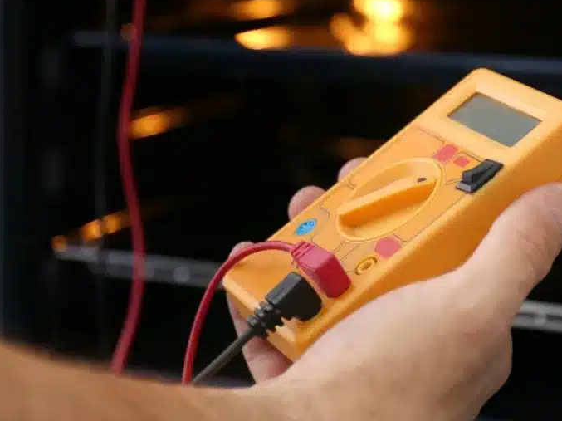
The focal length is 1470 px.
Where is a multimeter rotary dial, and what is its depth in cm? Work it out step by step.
Location: (388, 199)
Endpoints: (339, 232), (439, 165)
Apparent size = √((439 - 339)² + (232 - 165)²) = 120 px
Real size ≈ 4.8 cm
Distance from the camera = focal length · real size / apparent size = 1470 · 4.8 / 120 = 58.8 cm
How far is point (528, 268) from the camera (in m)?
0.53
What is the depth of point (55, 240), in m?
0.77
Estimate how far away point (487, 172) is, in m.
0.56
